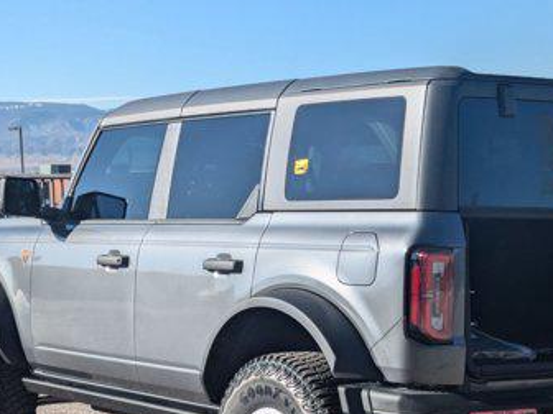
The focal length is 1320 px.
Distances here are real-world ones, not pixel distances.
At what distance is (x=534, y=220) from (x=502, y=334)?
62 centimetres

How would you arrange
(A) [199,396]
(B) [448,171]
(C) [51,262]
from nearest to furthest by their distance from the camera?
(B) [448,171] → (A) [199,396] → (C) [51,262]

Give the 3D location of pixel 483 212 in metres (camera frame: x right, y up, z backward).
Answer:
(0.78, -0.02, -4.99)

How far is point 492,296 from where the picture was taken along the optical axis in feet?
18.7

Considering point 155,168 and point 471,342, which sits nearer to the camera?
point 471,342

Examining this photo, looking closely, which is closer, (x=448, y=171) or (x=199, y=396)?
(x=448, y=171)

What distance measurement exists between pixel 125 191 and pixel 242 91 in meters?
0.99

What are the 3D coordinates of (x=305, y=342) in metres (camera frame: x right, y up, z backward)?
(0.12, -0.56, -5.42)

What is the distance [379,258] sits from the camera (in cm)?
487

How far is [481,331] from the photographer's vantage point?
559 centimetres

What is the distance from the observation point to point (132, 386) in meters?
6.45

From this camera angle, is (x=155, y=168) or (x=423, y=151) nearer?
(x=423, y=151)

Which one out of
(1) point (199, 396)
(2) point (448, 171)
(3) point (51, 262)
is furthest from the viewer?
(3) point (51, 262)

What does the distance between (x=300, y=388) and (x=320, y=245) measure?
57cm

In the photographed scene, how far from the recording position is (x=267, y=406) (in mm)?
5281

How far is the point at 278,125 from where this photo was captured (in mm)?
5739

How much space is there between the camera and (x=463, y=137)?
502cm

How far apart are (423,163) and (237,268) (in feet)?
3.60

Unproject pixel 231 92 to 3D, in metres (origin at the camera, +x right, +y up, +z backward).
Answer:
(-0.21, 0.53, -6.15)

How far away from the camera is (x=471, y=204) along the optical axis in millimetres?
5017

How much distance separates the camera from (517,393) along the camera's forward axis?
492 centimetres

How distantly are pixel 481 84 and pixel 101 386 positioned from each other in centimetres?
266

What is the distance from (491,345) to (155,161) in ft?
6.80
